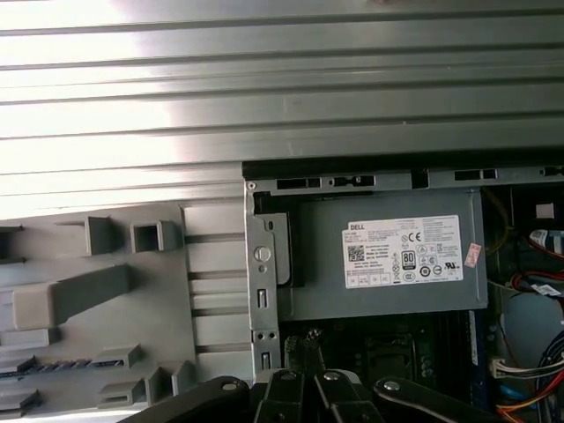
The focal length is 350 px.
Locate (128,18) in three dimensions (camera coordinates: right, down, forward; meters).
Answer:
(-0.170, -0.220, 0.385)

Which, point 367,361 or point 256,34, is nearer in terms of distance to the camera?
point 367,361

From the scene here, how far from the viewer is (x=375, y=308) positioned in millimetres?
225

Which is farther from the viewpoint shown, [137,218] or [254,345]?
[137,218]

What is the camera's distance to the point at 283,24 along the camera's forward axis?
15.29 inches

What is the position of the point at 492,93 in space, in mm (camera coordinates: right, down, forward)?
(239, -138, 390)

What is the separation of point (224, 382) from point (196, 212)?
0.286 meters

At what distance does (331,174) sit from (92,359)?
0.326 meters

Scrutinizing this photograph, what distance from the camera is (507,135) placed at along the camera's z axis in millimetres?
389

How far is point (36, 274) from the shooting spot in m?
0.368

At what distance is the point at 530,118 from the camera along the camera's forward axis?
39.0 centimetres

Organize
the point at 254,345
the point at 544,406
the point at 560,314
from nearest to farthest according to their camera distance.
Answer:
the point at 254,345 → the point at 544,406 → the point at 560,314

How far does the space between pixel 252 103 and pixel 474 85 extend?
9.88 inches

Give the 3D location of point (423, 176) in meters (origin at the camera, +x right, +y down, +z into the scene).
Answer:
(0.089, -0.025, 0.218)

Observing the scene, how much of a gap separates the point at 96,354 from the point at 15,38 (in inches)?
14.12

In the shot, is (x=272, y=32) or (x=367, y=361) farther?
(x=272, y=32)

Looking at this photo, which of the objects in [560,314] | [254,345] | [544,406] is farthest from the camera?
[560,314]

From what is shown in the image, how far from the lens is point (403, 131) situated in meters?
0.387

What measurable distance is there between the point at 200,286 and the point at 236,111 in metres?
0.196

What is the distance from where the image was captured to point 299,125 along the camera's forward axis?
38.6cm

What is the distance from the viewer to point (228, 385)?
0.108 metres

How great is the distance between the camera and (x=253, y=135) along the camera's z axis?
15.13 inches

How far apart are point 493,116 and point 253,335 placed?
1.193 ft
